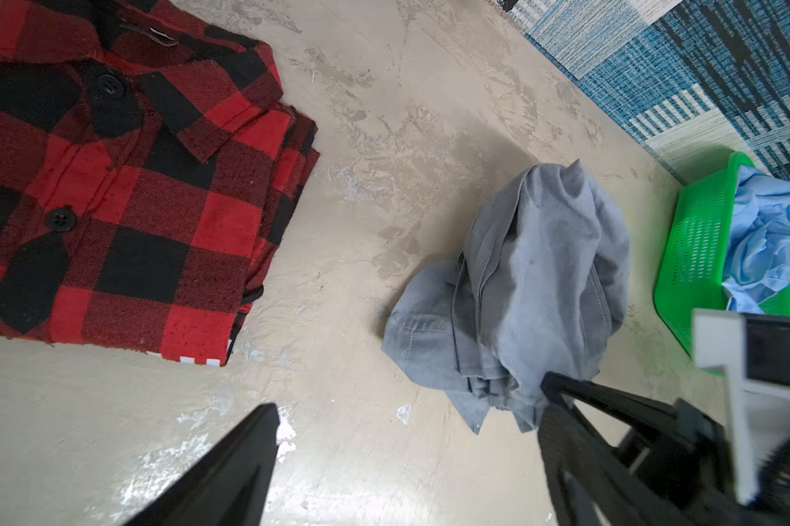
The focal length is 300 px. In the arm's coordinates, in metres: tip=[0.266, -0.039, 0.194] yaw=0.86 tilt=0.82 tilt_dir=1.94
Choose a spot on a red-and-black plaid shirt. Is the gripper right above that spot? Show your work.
Red-and-black plaid shirt: pixel (157, 158)
Going straight down, the gripper lands at: (307, 363)
Gap right in the image ≈ -0.111 m
Gap up in the image ≈ 0.130 m
Image right, in the arm's axes = (cos(yaw), sin(yaw)) = (cos(0.86), sin(0.86)) = (0.652, 0.758)
Image up, in the arm's axes = (-sin(yaw), cos(yaw)) = (-0.758, 0.652)
Move = gap right × image right + gap up × image up = -0.111 × (0.652, 0.758) + 0.130 × (-0.758, 0.652) = (-0.171, 0.001) m
Goal = tip + move = (0.266, -0.039) + (-0.171, 0.001) = (0.095, -0.038) m
Distance to move = √((-0.171)² + 0.001²) = 0.171 m
Lined up (within 0.02 m)? 0.171 ≥ 0.02, so no
